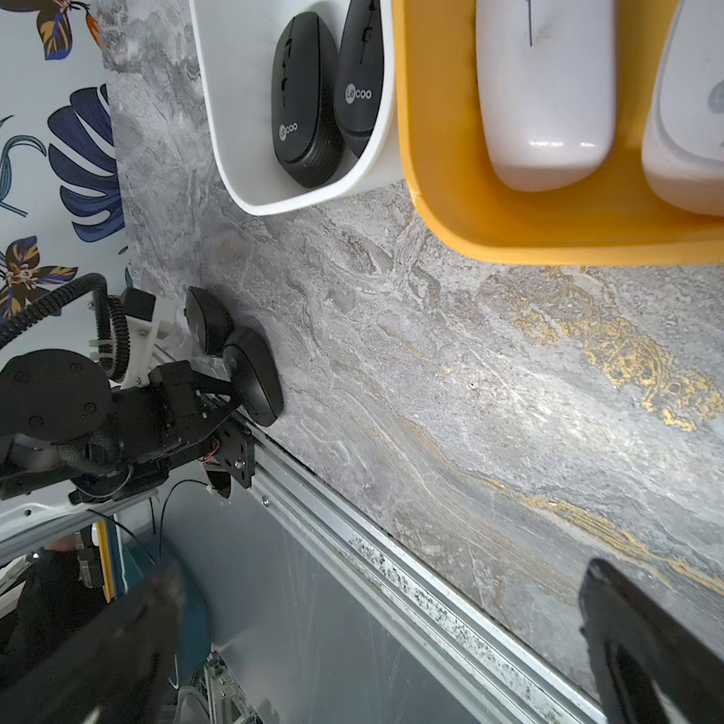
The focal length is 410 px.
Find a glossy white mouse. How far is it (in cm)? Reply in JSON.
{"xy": [546, 79], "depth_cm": 15.8}
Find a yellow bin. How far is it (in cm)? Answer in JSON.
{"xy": [507, 224], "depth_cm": 18.0}
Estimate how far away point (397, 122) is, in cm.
17.7
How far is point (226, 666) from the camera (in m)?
0.699
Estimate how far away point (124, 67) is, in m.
0.482
